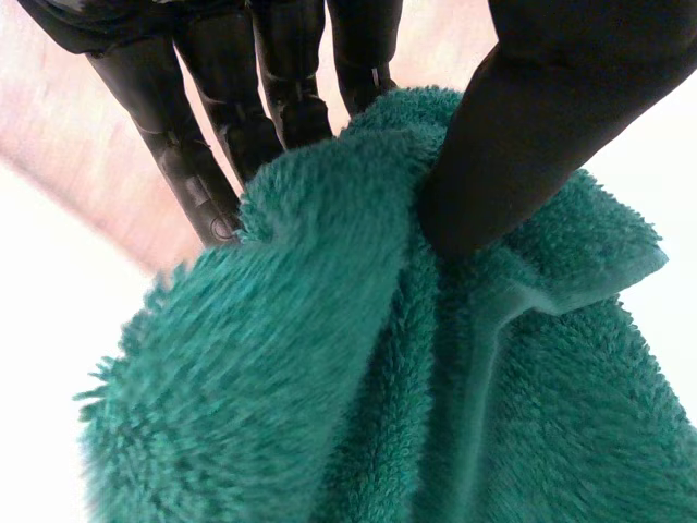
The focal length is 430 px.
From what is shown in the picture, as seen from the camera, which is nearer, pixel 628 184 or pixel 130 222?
pixel 628 184

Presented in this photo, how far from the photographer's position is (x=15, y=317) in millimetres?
459

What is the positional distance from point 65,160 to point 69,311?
20.7cm

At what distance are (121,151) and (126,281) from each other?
168 mm

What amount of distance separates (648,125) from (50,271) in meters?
0.690

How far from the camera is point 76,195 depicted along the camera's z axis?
56.0 centimetres

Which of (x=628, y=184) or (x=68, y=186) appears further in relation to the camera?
(x=68, y=186)

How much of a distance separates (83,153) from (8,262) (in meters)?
0.160

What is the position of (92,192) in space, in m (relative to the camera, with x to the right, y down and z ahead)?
(-0.339, -0.096, 0.559)

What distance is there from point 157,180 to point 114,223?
0.279 ft

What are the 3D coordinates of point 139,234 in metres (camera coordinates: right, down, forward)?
(-0.282, -0.041, 0.573)

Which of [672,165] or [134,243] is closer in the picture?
[672,165]

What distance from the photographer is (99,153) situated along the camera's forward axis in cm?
54.8

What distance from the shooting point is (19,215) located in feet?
1.731

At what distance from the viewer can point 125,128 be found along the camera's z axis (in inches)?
21.28

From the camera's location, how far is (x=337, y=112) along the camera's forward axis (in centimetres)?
54.0

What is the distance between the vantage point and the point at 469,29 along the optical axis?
0.518 meters

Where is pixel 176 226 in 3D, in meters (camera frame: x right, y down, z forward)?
(-0.231, -0.052, 0.571)

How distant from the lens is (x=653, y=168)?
0.384 meters

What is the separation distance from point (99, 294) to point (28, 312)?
0.229 ft

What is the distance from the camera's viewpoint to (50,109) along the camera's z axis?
534 millimetres
